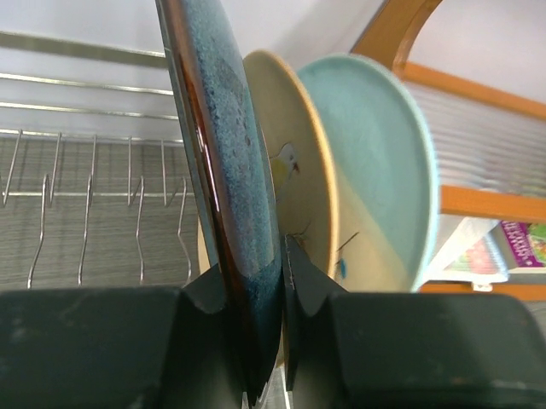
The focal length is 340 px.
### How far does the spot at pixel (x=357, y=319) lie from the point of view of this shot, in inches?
Estimated at 1.3 inches.

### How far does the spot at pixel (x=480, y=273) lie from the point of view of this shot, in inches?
Estimated at 15.1 inches.

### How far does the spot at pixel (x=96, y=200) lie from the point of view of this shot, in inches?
Estimated at 12.0 inches.

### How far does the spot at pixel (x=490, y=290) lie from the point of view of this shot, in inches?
Estimated at 15.2 inches.

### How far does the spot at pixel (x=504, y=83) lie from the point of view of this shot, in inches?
Estimated at 13.5 inches.

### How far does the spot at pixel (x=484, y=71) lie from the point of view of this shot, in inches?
Estimated at 12.6 inches.

